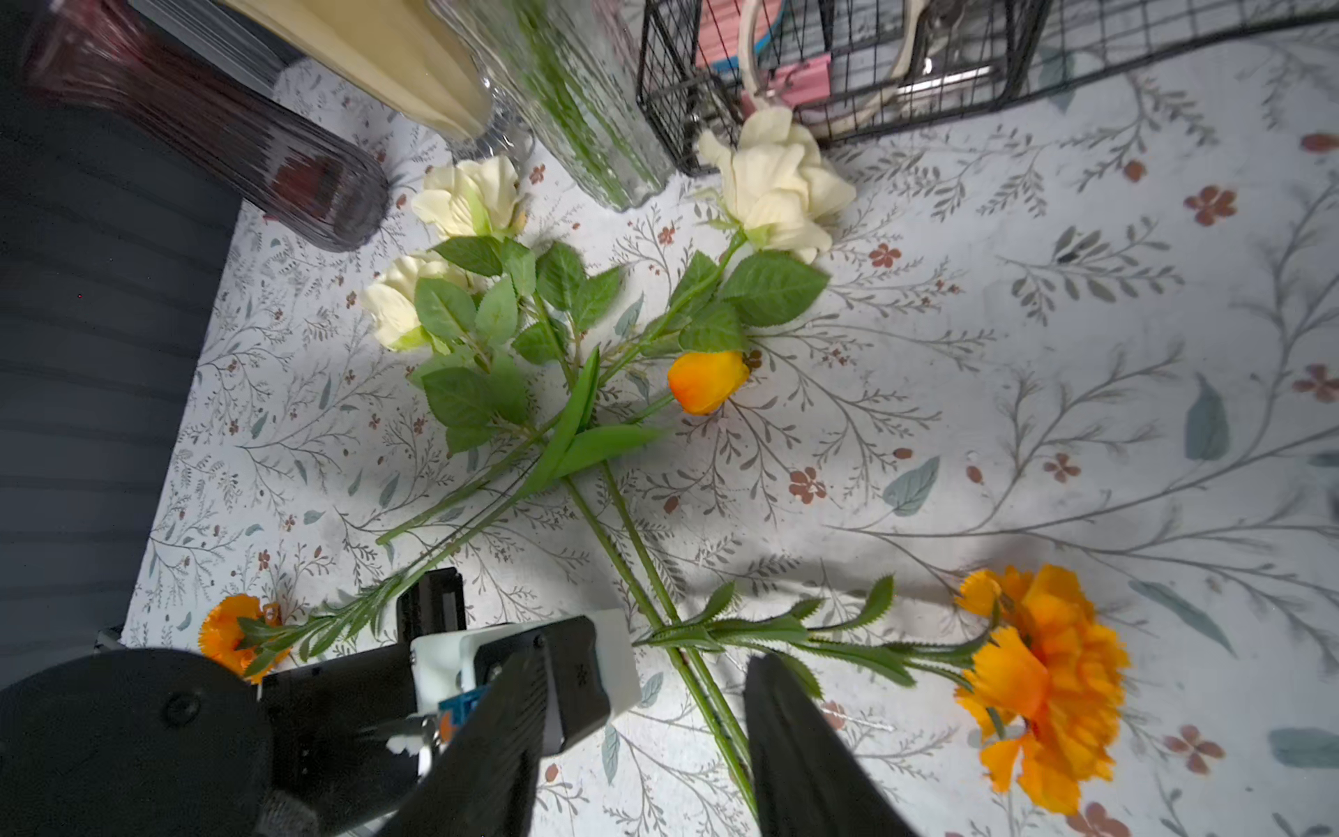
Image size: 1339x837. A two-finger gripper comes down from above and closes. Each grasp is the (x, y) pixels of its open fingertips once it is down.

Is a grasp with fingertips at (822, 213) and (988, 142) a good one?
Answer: No

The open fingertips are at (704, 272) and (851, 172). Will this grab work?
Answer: Yes

